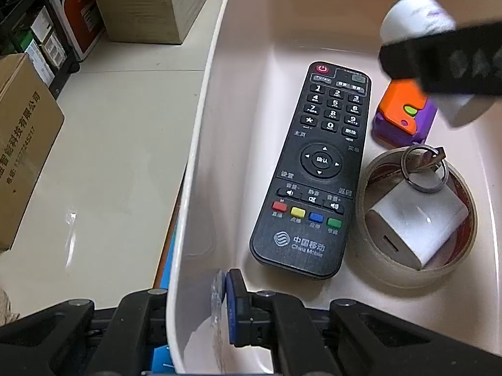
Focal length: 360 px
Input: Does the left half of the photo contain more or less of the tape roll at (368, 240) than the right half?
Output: less
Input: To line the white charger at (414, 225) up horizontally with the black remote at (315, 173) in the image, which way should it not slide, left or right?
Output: right
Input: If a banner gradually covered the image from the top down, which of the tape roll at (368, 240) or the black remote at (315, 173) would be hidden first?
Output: the black remote
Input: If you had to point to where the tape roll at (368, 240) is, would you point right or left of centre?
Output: right
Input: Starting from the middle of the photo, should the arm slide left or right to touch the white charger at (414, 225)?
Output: right
